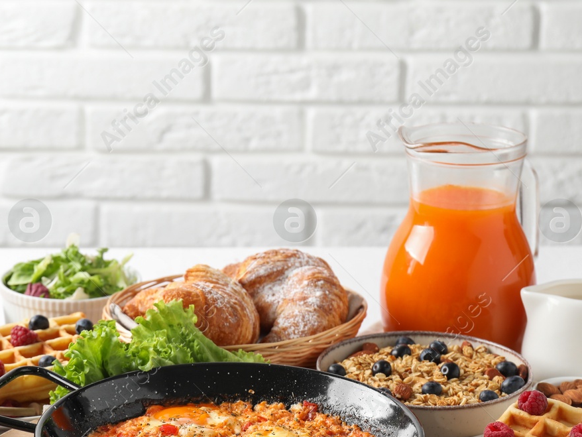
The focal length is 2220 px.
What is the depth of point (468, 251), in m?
1.766
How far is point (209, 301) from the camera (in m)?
1.741
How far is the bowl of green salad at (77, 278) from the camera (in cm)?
194.8
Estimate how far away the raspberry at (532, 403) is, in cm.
159.7
